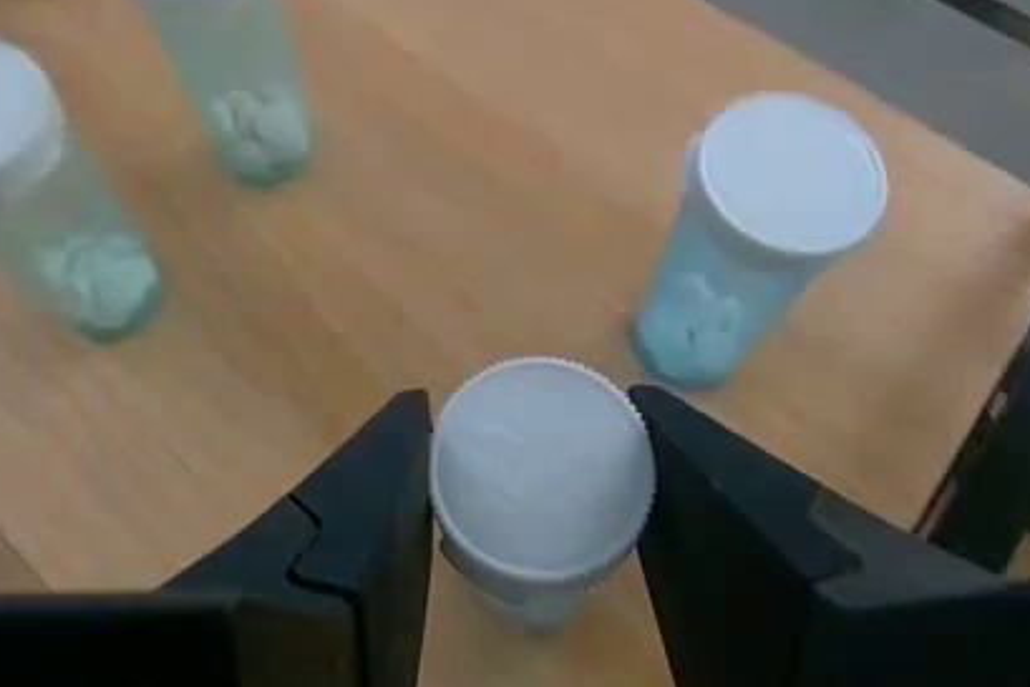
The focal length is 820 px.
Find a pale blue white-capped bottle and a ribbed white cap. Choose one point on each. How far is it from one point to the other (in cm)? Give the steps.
Pale blue white-capped bottle: pixel (754, 242), depth ≈ 10.6 cm
Ribbed white cap: pixel (537, 476), depth ≈ 9.2 cm
Gap across the image ≈ 4.0 cm
Depth gap = 10.6 − 9.2 = 1.4 cm
Distance = √(gap across the image² + depth gap²) = √(4.0² + 1.4²) = 4.2 cm
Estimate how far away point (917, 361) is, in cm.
16.7
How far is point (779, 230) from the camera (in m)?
0.11
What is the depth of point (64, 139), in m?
0.12
